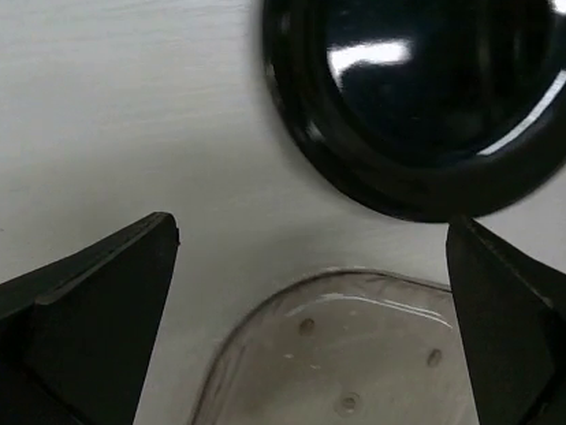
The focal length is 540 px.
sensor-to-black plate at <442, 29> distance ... 212 millimetres
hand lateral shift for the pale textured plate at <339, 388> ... 11 millimetres right
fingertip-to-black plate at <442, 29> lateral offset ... 50 millimetres right
